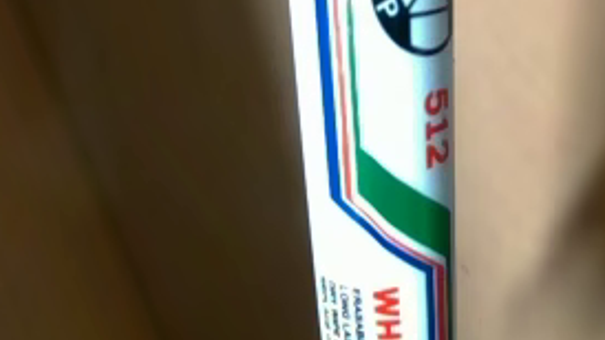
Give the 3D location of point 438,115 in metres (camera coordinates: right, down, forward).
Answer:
(0.013, -0.005, 0.065)

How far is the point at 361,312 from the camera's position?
0.070 metres

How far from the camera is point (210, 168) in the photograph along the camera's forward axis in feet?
0.517

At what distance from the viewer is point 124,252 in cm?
16.4

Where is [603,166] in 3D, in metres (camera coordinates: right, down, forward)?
(0.065, -0.001, 0.148)

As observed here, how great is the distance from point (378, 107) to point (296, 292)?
10.5 cm

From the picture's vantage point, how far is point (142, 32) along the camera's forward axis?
15.2cm

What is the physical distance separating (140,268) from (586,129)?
102mm

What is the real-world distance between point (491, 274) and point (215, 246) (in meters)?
0.062

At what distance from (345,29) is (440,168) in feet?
0.052

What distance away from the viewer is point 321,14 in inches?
2.44

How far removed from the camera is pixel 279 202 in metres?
0.158

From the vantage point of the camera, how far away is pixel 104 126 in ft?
0.517

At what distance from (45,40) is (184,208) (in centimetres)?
4.3

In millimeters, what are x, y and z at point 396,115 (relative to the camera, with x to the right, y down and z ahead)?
(9, -5, 64)

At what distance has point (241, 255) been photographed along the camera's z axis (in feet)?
0.532

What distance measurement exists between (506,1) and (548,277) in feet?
0.202

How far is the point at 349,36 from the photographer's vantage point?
0.203 feet
